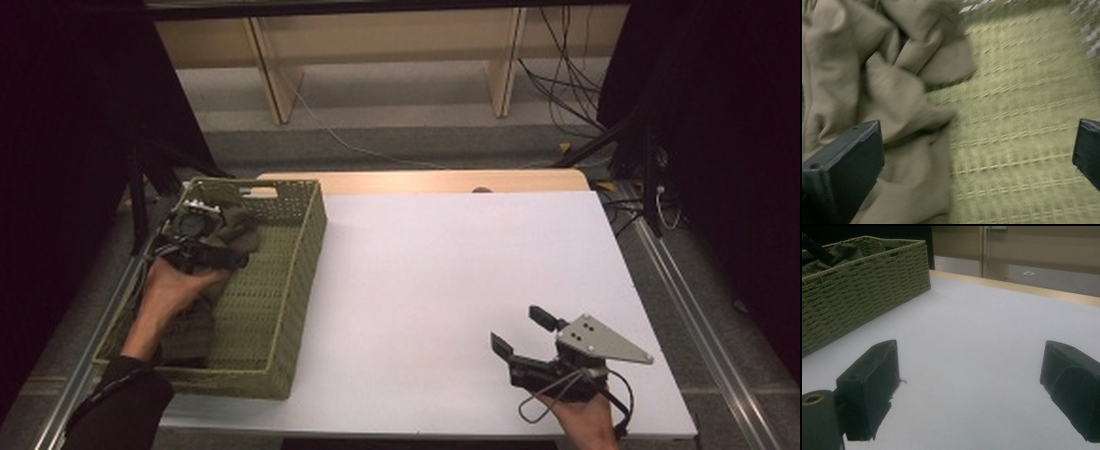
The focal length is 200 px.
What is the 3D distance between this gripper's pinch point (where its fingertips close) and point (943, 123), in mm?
103

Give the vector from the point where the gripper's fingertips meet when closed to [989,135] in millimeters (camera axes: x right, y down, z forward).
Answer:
(24, 17, 92)

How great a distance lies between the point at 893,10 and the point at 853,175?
0.677ft

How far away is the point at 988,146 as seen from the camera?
0.664 feet

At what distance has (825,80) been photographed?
0.20 m

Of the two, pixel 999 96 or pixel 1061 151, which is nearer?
pixel 1061 151

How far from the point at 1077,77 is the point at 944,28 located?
15.4 cm

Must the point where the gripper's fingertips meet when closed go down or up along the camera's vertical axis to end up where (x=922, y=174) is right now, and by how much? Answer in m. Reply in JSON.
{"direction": "down", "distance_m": 0.053}

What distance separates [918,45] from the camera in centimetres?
22.6

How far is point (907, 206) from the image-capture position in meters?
0.18

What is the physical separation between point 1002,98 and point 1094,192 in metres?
0.12

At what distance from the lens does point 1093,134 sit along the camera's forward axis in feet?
0.26

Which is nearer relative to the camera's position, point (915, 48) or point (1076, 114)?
point (1076, 114)

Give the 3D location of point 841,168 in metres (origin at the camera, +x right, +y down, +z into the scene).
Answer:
(-0.033, 0.017, 0.063)

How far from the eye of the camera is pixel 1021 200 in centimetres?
18.3

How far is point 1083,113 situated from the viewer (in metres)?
0.19

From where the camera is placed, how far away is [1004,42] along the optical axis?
9.03 inches

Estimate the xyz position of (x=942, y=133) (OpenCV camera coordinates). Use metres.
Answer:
(-0.009, 0.022, 0.215)

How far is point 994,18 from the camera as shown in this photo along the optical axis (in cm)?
24.0

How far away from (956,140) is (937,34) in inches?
4.77

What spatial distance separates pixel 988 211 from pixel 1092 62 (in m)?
0.19

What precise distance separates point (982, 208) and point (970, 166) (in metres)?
0.04

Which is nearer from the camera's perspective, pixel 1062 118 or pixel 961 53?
pixel 1062 118

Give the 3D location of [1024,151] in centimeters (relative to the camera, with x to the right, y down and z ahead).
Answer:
(7.2, 3.9, 19.5)

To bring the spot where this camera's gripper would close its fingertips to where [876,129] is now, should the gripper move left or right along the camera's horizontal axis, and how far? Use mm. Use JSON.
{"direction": "left", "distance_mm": 48}
